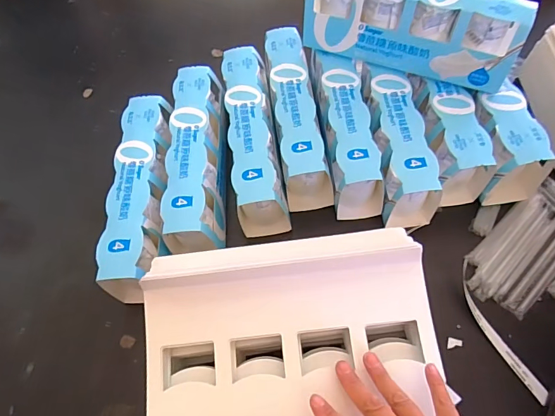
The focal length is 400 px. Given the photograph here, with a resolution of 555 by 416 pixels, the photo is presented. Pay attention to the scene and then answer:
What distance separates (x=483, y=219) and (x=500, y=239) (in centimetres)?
3.8

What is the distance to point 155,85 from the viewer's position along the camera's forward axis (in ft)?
2.330

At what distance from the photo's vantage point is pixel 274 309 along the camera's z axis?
38.2 cm

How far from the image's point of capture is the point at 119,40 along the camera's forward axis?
76.0 cm

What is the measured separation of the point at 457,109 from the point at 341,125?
150mm

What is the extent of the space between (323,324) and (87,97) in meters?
0.579

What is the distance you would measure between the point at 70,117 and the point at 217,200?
13.32 inches

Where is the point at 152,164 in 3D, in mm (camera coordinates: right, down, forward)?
(-160, -56, 510)

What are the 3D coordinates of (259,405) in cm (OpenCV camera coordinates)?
(-1.7, 18.0, 36.1)

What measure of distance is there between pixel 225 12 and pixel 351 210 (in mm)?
463

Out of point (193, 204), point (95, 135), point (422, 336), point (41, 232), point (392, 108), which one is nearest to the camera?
point (422, 336)

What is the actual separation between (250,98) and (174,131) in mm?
111

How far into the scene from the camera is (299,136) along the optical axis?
1.671ft

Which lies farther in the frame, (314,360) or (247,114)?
(247,114)

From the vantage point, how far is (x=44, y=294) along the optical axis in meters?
0.534

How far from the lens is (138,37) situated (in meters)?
0.758

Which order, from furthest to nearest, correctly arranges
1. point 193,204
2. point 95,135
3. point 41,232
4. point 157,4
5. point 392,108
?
point 157,4 > point 95,135 > point 41,232 > point 392,108 > point 193,204

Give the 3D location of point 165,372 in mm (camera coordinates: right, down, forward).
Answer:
(-106, 157, 377)

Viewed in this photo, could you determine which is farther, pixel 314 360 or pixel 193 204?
pixel 193 204

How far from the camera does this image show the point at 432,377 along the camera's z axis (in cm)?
34.0

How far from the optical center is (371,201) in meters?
0.546

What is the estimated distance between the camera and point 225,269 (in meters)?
0.389
